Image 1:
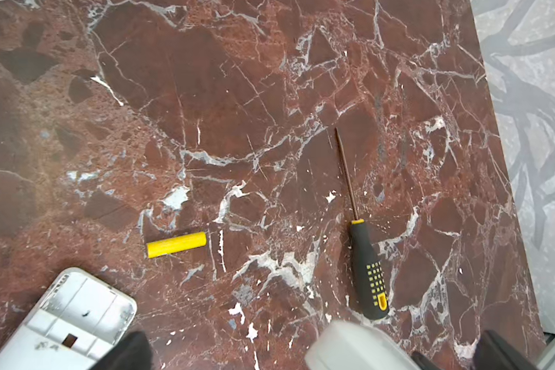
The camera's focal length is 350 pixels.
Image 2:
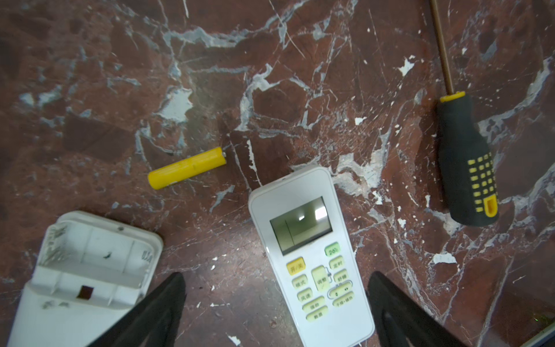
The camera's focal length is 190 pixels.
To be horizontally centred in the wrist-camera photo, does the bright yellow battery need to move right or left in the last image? Right.
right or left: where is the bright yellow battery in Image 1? Left.
